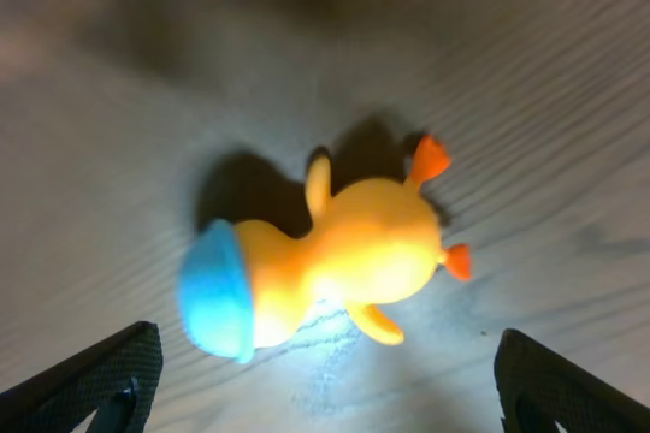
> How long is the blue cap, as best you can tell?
About 4.7cm.
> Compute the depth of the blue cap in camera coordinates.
About 13.5cm.
